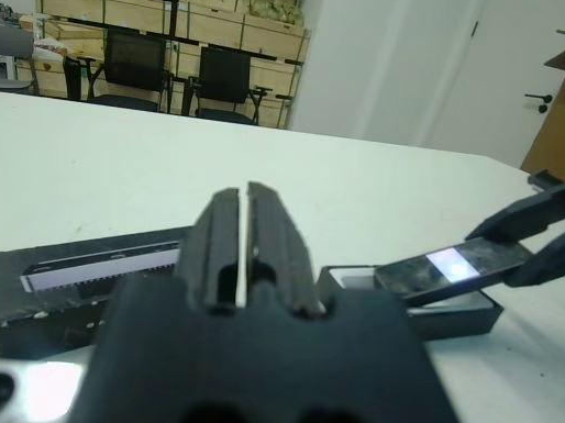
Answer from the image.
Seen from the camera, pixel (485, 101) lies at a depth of 2.44 m.
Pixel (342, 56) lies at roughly 2.68 m from the camera.
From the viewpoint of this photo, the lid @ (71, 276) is 0.14 m away.
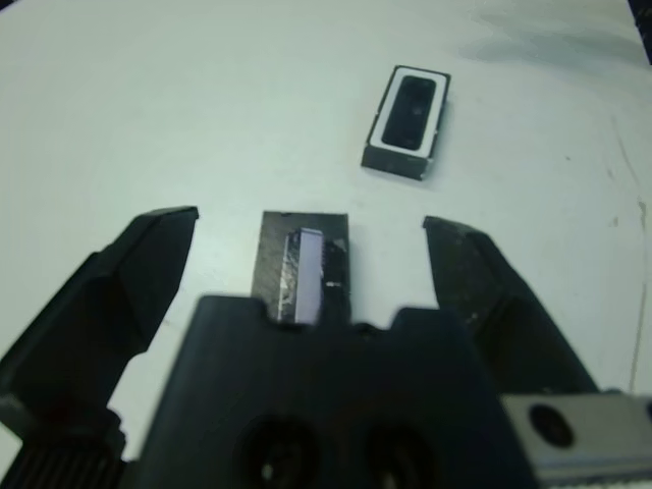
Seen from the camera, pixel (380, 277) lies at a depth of 0.21 m.
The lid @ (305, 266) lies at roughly 0.18 m from the camera.
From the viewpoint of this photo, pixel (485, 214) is 0.23 m away.
